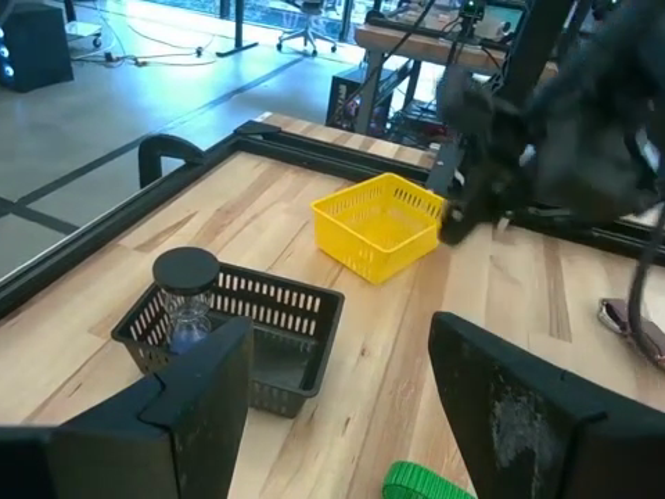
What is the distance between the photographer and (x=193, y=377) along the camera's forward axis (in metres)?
0.07

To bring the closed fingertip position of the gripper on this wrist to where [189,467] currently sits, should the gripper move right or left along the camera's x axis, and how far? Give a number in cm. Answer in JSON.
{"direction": "left", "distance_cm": 2.4}

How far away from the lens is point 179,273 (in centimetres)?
30.4

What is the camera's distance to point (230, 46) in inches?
178.45

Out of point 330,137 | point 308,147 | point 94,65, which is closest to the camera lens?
point 308,147

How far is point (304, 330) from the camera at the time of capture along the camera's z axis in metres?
0.40

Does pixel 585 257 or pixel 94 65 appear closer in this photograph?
pixel 585 257

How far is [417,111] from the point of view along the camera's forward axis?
300.5 cm

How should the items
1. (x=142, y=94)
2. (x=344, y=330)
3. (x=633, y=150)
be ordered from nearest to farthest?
1. (x=633, y=150)
2. (x=344, y=330)
3. (x=142, y=94)

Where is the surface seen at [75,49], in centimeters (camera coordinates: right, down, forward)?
(-223.0, -173.8, 374.8)

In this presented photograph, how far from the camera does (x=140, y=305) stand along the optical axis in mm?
342

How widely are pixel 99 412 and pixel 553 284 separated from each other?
1.833 ft

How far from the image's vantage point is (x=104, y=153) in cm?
245.8

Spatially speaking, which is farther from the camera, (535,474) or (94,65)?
(94,65)

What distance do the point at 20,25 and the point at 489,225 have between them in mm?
3514

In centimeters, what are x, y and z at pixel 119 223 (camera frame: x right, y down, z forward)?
(-24.3, -2.9, 49.7)

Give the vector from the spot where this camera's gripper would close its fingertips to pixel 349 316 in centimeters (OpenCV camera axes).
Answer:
(1.3, 4.6, 33.4)

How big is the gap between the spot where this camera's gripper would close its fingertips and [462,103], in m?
0.24

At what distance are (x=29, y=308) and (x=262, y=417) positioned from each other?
23.8 cm

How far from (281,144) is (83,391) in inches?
19.37

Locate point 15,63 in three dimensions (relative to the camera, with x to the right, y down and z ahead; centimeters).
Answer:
(-215.5, -127.0, 291.1)

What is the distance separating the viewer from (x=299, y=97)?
363.9 cm

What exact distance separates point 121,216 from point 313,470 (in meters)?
0.35

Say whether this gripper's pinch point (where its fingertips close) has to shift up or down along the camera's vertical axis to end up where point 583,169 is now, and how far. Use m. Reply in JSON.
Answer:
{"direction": "up", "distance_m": 0.068}

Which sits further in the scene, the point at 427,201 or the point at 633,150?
the point at 427,201

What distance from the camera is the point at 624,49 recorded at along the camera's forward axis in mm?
271

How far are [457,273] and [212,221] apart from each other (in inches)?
11.78
